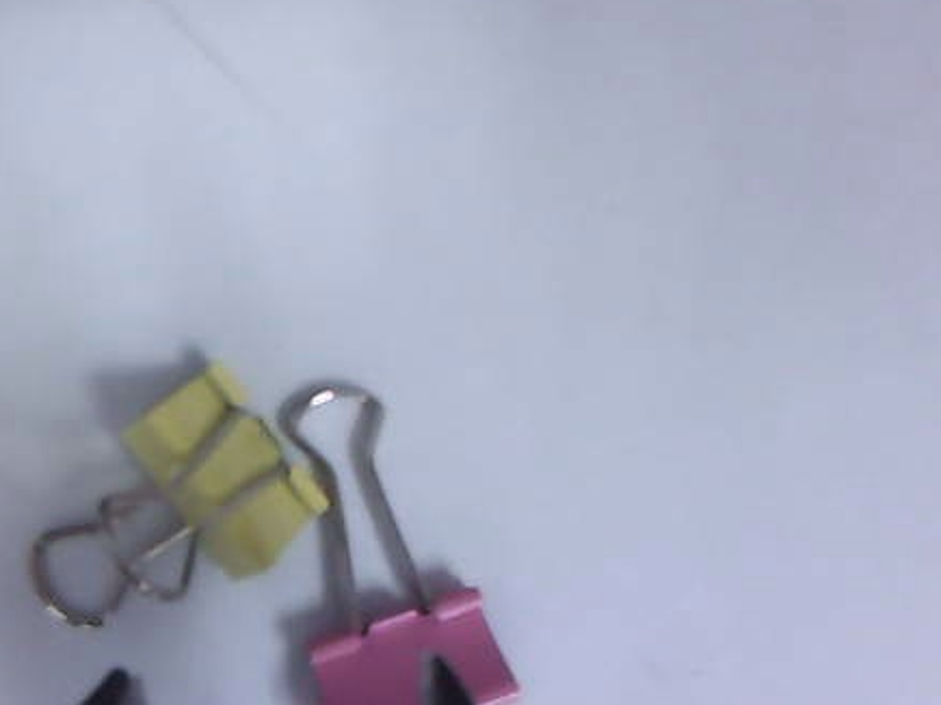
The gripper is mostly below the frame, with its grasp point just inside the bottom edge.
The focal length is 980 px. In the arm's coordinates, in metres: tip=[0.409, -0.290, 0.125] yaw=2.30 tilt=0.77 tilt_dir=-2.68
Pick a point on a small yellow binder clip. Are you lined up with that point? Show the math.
Small yellow binder clip: at (243, 502)
Where the gripper would land if lowered vertically: (240, 649)
Offset right in the image ≈ -0.001 m
Offset up in the image ≈ 0.018 m
Image right, in the arm's axes = (cos(yaw), sin(yaw)) = (cos(2.30), sin(2.30)) = (-0.666, 0.746)
Image up, in the arm's axes = (-sin(yaw), cos(yaw)) = (-0.746, -0.666)
Move = offset right × image right + offset up × image up = -0.001 × (-0.666, 0.746) + 0.018 × (-0.746, -0.666) = (-0.013, -0.013) m
Goal = tip + move = (0.409, -0.290) + (-0.013, -0.013) = (0.396, -0.303) m
Length of the move = √((-0.013)² + (-0.013)²) = 0.018 m
Lined up (within 0.02 m)? 0.018 < 0.02, so yes
